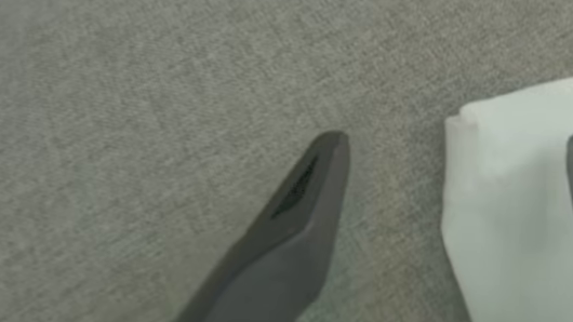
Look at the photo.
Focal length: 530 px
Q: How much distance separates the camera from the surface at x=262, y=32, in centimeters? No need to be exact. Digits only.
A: 13
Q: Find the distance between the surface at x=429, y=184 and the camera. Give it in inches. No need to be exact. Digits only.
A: 4
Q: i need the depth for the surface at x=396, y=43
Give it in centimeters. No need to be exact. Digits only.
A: 12
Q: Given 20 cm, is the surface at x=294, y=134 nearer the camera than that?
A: Yes.
